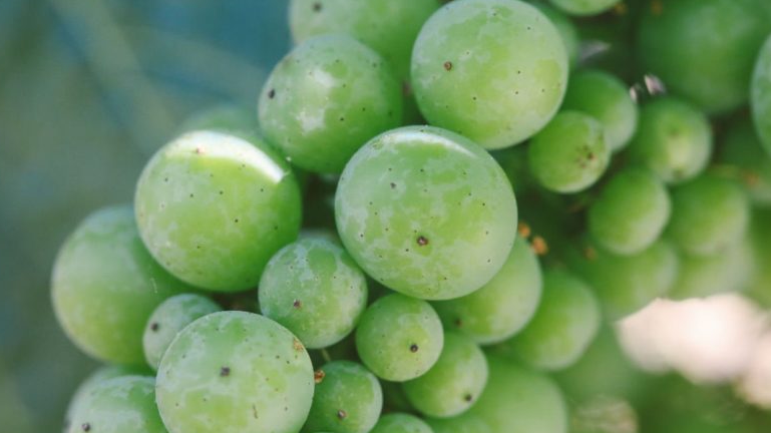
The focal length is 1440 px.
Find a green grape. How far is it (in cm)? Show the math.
Position in the image: (425, 211)
Endpoints: (346, 168), (505, 257)
Apparent span = √((505 − 346)² + (257 − 168)²) = 182 px
Actual span ≈ 1.4 cm
Depth = focal length × actual span ÷ apparent span = 1440 × 1.4 ÷ 182 = 11.1 cm
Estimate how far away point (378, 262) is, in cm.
10.7
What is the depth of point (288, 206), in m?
0.117
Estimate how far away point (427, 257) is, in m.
0.105
